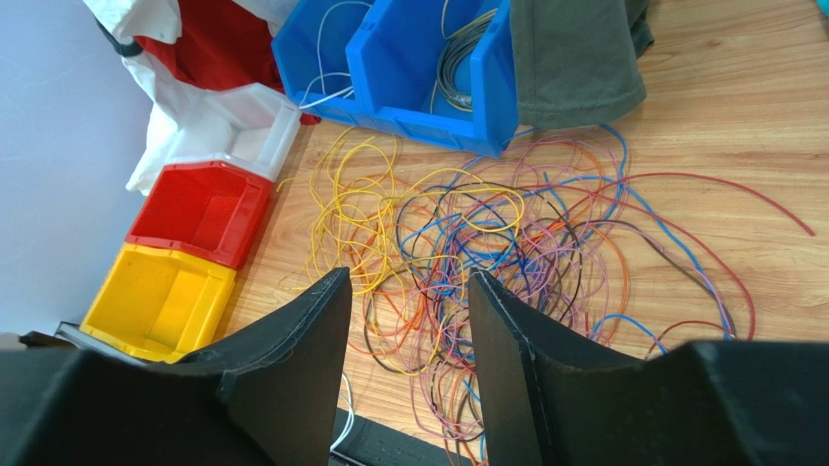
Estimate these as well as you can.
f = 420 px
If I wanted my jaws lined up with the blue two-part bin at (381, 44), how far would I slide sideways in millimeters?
29 left

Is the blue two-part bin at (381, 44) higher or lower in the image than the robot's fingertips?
higher

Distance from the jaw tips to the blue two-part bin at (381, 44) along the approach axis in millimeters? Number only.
329

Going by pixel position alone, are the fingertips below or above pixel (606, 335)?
above

